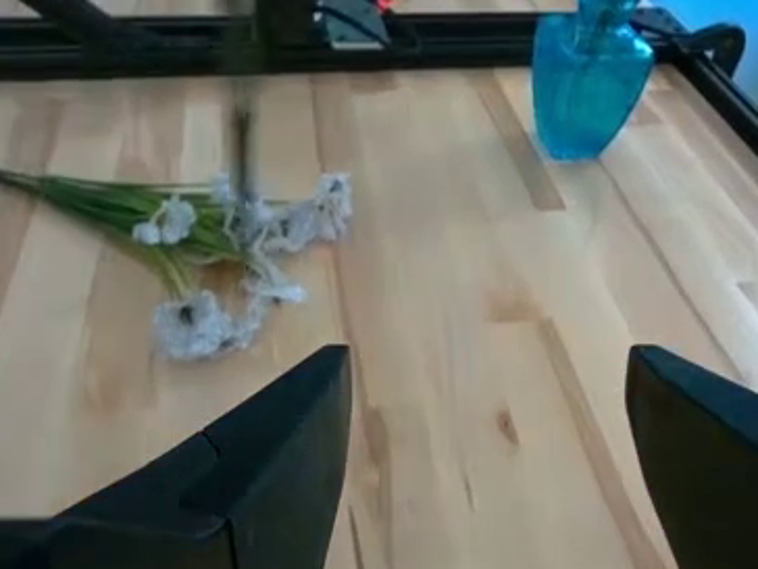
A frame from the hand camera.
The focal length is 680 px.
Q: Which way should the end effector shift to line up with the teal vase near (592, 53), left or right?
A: right
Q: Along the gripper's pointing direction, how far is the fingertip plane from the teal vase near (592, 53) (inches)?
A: 15.4 in
